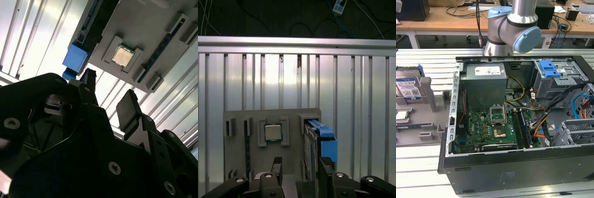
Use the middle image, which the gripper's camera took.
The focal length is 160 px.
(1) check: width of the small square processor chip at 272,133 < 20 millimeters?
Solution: No
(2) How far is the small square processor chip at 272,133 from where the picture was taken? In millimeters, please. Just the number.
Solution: 336
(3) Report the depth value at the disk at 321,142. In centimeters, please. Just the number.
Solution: 19.9
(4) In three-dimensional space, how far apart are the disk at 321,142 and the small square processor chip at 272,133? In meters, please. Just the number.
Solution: 0.157
